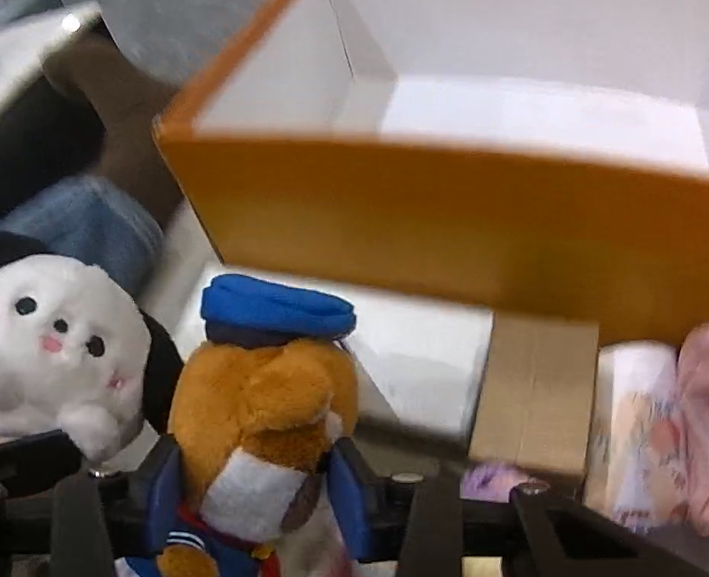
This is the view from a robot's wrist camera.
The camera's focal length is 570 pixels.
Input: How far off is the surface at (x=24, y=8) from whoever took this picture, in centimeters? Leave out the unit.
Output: 97.0
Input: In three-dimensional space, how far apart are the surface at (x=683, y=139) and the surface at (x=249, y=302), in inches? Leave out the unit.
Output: 13.2
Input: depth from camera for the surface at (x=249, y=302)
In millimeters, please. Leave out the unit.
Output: 127
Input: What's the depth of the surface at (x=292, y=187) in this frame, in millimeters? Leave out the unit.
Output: 228
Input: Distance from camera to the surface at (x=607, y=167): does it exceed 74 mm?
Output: Yes
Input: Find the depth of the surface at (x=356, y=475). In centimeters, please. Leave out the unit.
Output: 10.1
